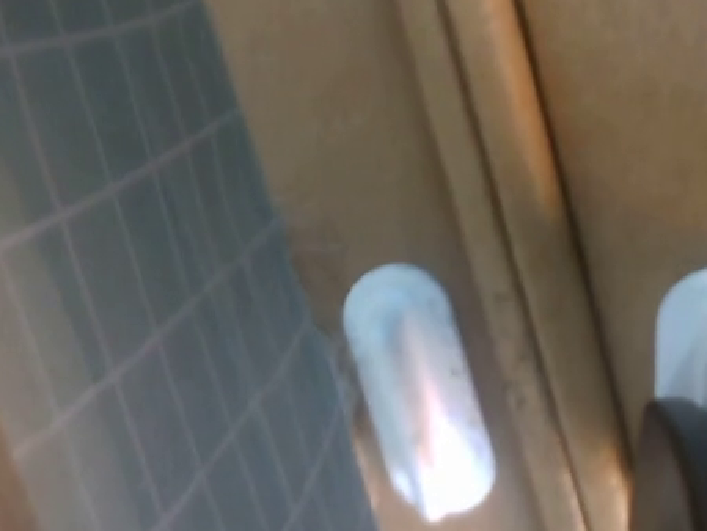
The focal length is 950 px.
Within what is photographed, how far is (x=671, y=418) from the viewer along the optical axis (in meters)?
0.11

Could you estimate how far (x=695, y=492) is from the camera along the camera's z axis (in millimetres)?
92

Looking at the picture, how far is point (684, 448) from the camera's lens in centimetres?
10.2

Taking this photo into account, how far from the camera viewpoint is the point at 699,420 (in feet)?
0.35
